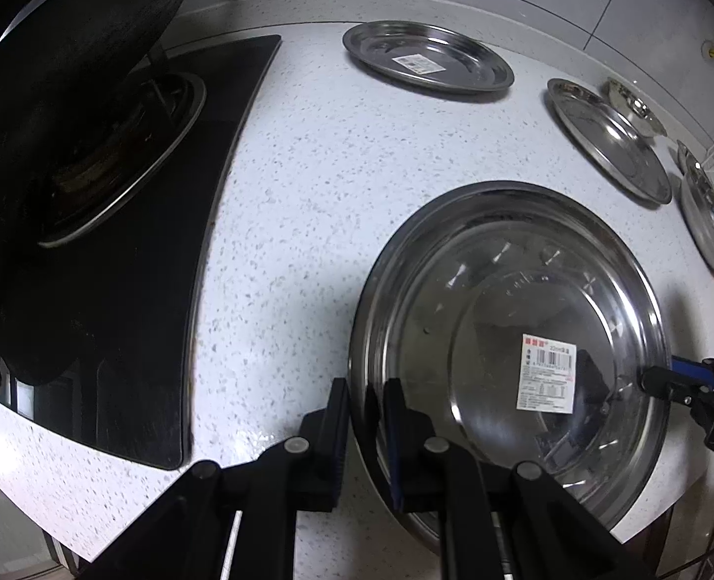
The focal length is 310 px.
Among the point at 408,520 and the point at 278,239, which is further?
the point at 278,239

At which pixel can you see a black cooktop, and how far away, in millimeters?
[138, 271], 141 millimeters

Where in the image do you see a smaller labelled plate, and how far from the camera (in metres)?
(426, 61), 0.242 metres

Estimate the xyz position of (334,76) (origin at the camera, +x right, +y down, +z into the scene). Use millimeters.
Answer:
(-22, -188, 220)

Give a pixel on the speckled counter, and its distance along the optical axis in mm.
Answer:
(313, 181), 172 mm

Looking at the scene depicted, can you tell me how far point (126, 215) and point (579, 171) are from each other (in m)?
0.35

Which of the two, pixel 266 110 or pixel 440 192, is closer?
pixel 440 192

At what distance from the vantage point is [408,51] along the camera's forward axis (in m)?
0.25

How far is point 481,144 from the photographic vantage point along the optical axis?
0.640 feet

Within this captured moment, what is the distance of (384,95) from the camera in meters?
0.21

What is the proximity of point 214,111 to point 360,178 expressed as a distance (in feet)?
0.45

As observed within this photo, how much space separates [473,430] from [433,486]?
0.07 m

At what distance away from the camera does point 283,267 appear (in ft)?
0.49

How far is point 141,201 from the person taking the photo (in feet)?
0.52

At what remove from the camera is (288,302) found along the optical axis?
0.14 metres

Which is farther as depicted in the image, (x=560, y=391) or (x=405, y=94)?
(x=405, y=94)

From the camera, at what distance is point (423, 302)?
0.14 m

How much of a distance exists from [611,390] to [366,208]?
0.18m

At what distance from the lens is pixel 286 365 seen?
13.3 cm

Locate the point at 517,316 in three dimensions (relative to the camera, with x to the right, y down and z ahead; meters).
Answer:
(0.080, 0.013, 0.138)

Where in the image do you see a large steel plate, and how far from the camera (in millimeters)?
(495, 289), 142 millimeters
